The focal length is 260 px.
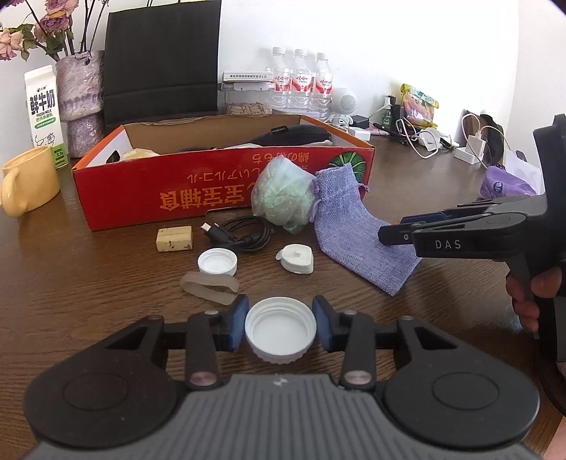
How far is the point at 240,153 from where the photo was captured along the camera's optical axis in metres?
0.234

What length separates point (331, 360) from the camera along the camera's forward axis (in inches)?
5.50

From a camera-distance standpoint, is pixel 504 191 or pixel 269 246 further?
pixel 504 191

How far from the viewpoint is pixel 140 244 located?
21.8cm

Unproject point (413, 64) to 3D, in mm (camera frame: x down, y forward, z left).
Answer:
(-605, 702, -466)

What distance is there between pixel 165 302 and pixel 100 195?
130 mm

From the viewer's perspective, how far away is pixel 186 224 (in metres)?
0.248

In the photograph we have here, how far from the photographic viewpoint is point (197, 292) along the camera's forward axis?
17.5cm

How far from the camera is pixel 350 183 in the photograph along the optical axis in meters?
0.250

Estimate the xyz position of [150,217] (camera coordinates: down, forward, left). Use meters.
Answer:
(-0.019, 0.240, 0.130)

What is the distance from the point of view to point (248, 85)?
48.0 centimetres

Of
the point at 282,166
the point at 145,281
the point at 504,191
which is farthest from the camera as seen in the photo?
the point at 504,191

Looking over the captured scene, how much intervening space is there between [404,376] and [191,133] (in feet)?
1.469

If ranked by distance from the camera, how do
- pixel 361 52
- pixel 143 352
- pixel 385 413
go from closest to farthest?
pixel 385 413, pixel 143 352, pixel 361 52

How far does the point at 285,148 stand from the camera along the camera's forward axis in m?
0.246

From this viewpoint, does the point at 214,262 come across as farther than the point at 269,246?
No

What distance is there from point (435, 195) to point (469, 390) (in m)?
0.402

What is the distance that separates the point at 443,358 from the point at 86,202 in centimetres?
28.5

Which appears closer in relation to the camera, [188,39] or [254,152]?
[254,152]

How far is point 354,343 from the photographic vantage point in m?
0.077

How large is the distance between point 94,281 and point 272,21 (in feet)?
2.280

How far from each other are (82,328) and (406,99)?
0.975m

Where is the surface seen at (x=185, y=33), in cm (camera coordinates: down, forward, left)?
(-41.3, 39.4, 19.7)
